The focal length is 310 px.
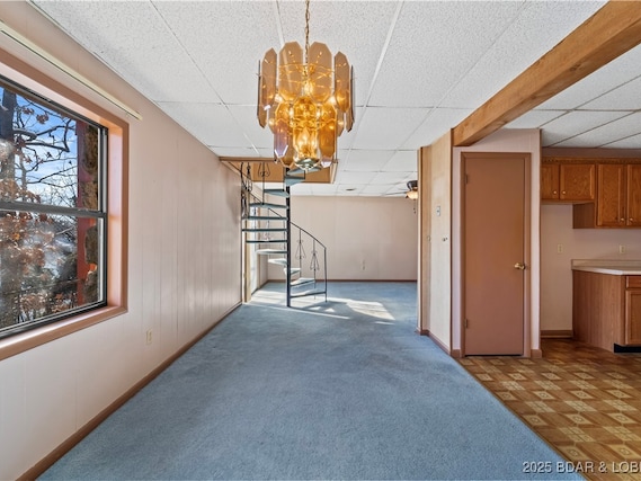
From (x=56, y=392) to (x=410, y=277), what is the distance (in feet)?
25.7

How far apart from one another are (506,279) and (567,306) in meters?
1.38

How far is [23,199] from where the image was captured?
162 cm

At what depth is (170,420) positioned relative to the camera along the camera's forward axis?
2.04 meters

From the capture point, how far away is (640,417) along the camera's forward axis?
210 centimetres

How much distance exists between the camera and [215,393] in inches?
94.2

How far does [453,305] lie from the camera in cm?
322

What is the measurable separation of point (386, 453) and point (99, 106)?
9.09 feet

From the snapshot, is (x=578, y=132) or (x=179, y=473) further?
(x=578, y=132)

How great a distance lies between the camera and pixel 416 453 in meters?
1.74

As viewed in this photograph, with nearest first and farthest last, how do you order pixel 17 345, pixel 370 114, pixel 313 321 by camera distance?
pixel 17 345
pixel 370 114
pixel 313 321

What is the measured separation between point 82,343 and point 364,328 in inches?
123

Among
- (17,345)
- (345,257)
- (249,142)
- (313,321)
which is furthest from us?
(345,257)

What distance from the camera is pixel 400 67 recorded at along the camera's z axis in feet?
6.61

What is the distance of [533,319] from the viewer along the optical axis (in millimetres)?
3165

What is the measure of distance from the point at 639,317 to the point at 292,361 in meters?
3.72

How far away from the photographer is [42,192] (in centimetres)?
174

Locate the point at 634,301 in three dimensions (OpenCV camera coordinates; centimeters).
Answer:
(336, 65, 324)

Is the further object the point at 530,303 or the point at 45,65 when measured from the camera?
the point at 530,303

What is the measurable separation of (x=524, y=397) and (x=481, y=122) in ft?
7.38

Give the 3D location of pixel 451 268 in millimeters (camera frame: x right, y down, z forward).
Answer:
(1382, 297, 3224)

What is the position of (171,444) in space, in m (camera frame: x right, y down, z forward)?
(-0.87, 1.20, 1.81)

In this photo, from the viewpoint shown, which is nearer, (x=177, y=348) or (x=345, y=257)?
(x=177, y=348)
